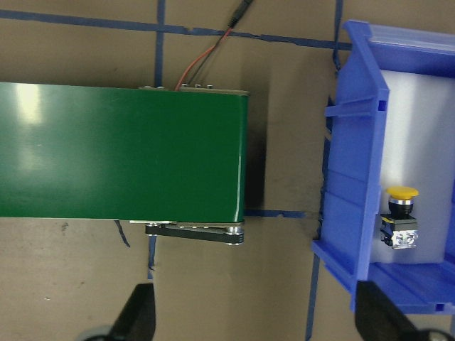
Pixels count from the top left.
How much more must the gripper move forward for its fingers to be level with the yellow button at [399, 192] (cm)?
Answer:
27.4 cm forward.
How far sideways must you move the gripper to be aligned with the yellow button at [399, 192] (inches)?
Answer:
From here, 8.3 in to the right.
